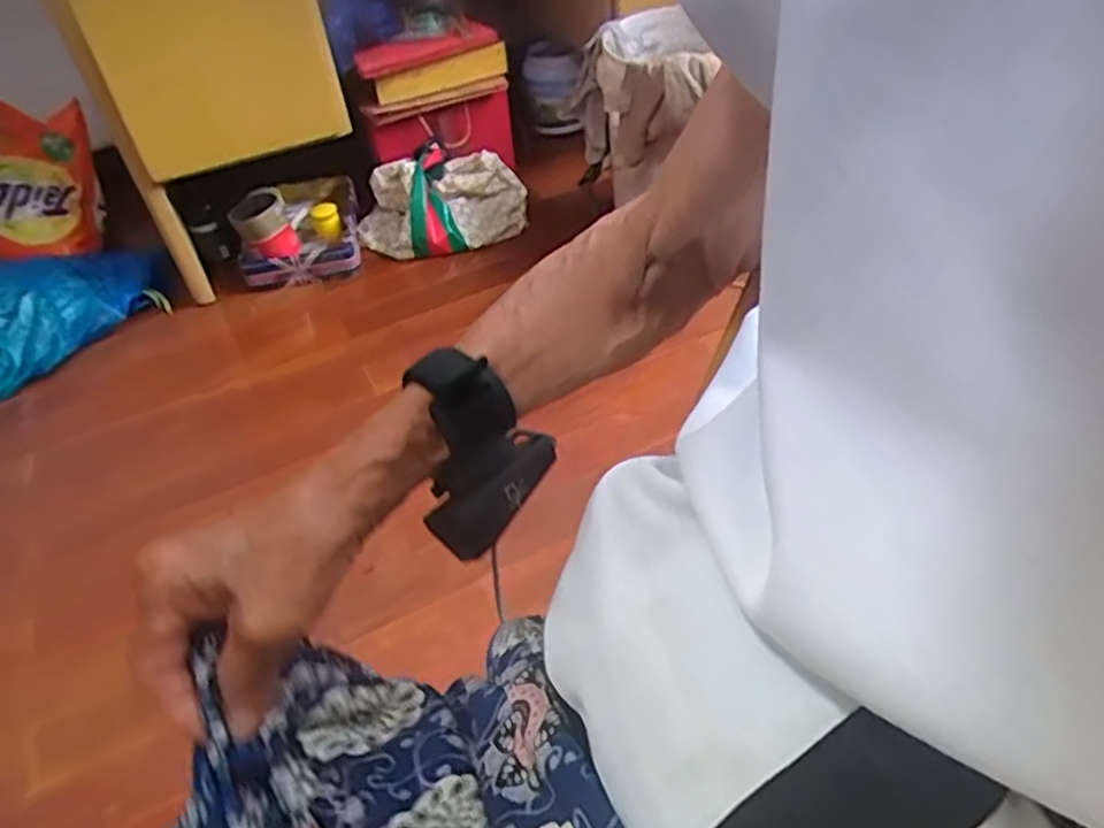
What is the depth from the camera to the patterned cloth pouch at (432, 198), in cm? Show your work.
Edge pixels: (358, 227), (527, 204)
True size across the line of sight ≈ 30.1 cm
Size in the image = √((527 − 358)² + (227 − 204)²) = 171 px
Focal length ≈ 760 px
Distance from the camera = focal length × true size ÷ size in the image = 760 × 30.1 ÷ 171 = 133.8 cm
